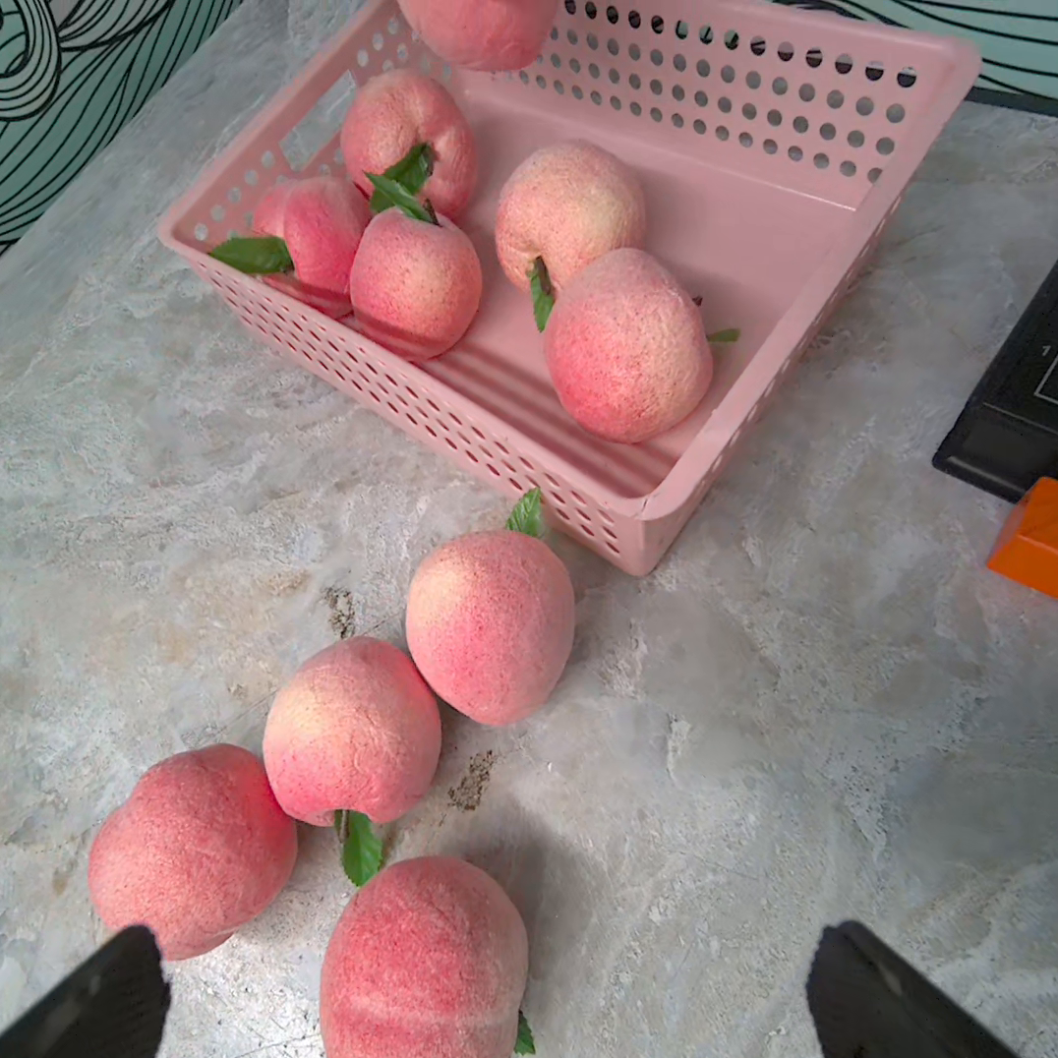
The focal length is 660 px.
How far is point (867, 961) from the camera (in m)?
0.086
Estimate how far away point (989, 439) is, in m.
0.277
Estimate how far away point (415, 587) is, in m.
0.280
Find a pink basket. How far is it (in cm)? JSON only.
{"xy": [769, 111], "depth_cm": 35.4}
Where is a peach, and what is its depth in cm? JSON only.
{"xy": [429, 947], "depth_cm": 22.0}
